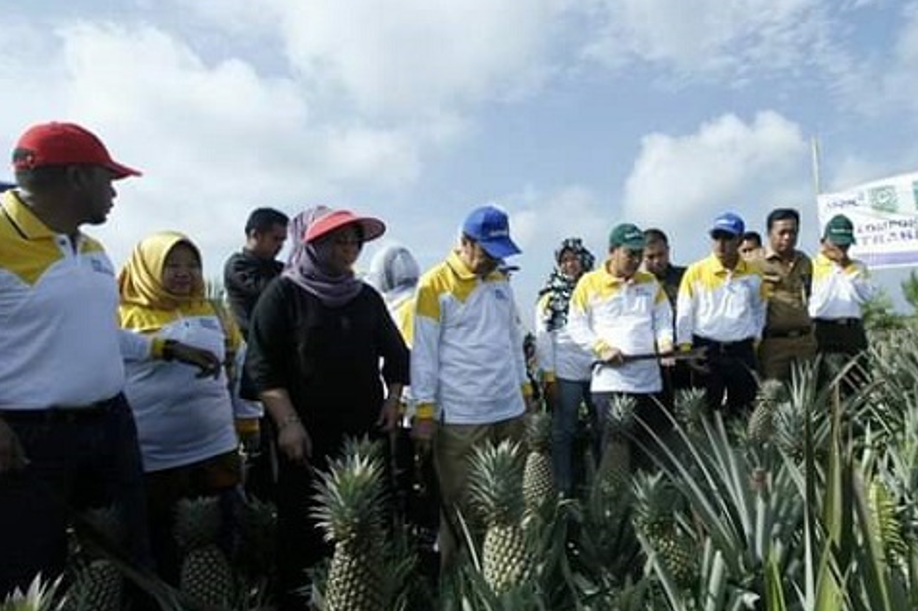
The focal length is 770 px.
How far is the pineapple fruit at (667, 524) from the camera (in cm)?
240.2
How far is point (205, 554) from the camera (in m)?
2.469
